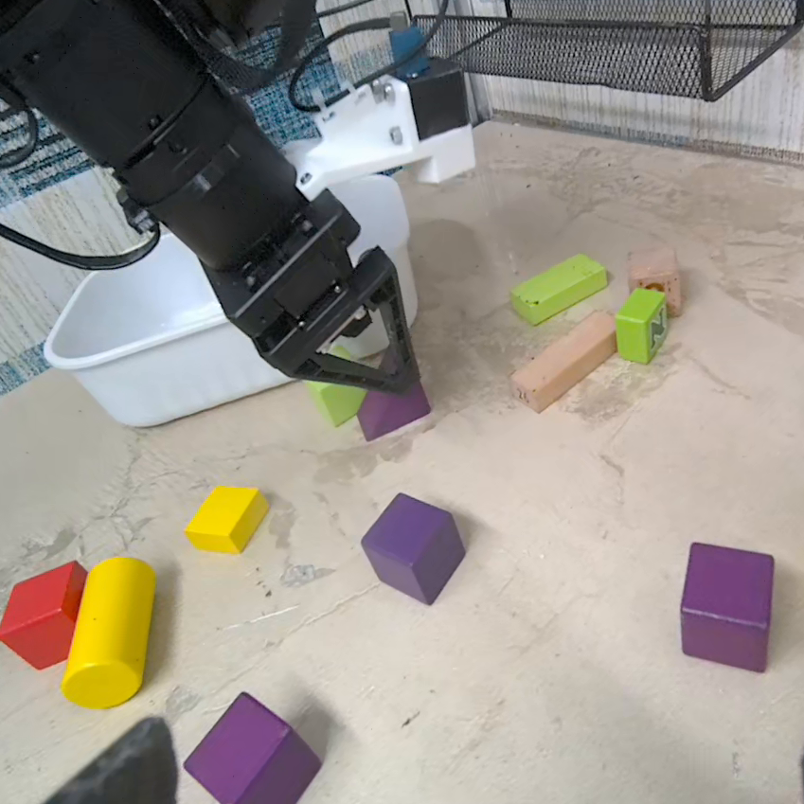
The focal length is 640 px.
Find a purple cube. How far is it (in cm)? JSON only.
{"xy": [252, 763], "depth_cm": 22.1}
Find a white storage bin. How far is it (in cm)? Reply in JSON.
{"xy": [183, 348], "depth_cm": 39.1}
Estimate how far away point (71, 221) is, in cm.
57.9
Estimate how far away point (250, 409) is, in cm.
42.7
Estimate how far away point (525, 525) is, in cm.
30.8
